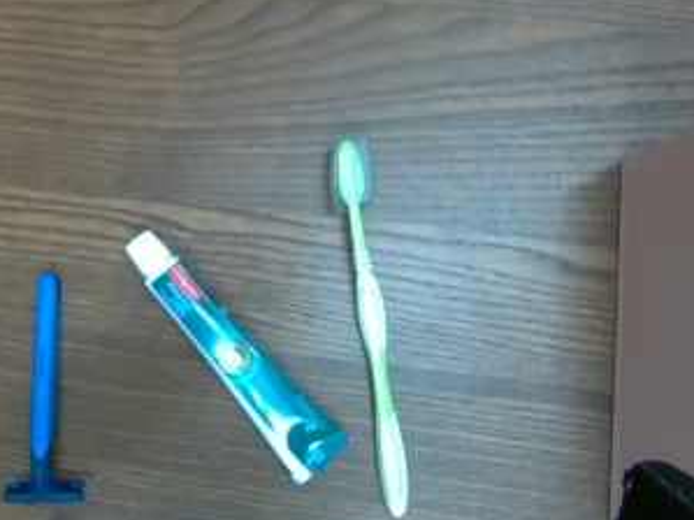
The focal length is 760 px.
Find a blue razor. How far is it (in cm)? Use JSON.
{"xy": [38, 488], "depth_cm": 36.9}
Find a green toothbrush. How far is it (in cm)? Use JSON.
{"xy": [353, 156], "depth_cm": 38.0}
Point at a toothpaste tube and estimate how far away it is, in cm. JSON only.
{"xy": [302, 435], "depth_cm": 37.0}
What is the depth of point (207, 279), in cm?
39.3
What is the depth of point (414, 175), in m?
0.397
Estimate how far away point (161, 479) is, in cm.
38.0
